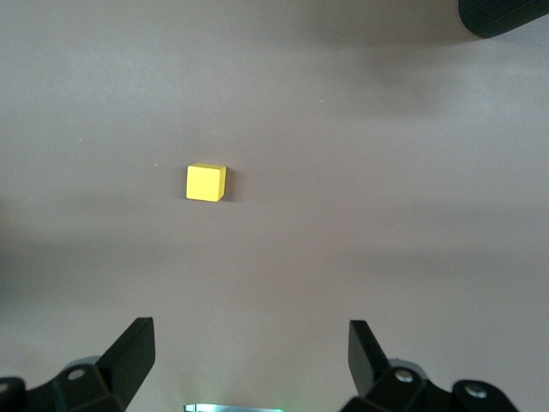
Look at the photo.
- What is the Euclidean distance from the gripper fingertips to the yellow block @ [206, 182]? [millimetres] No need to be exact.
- 357 millimetres
